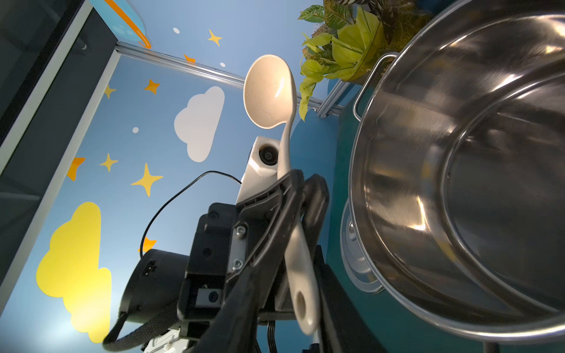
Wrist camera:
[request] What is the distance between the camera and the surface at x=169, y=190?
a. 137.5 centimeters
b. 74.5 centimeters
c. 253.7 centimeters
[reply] b
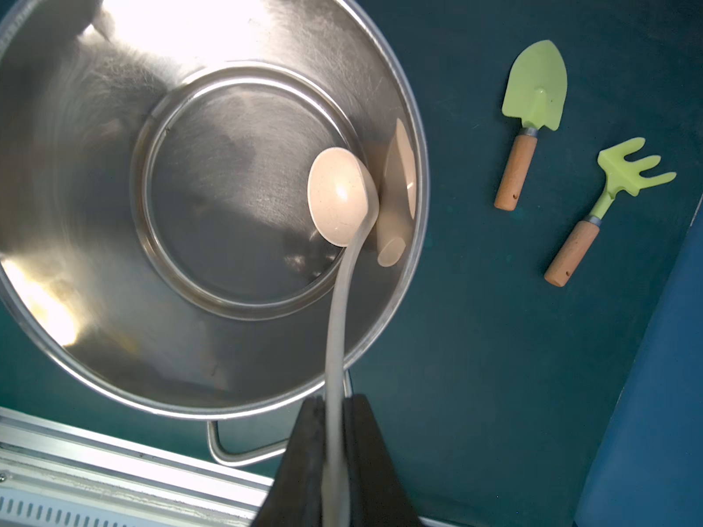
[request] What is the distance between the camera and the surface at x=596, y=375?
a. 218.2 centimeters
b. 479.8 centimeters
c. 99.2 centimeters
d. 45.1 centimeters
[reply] d
